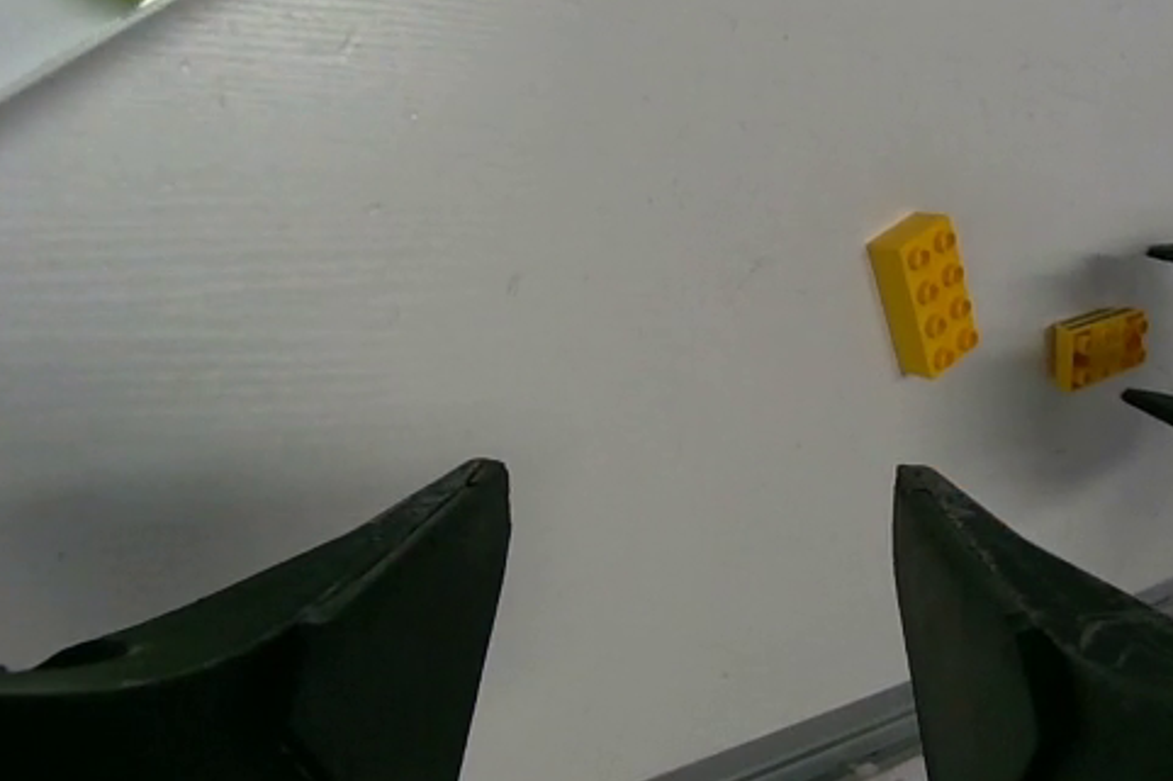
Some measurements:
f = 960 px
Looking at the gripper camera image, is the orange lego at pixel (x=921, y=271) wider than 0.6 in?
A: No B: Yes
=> B
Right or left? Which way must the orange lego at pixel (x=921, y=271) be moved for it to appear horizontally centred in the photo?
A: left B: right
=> A
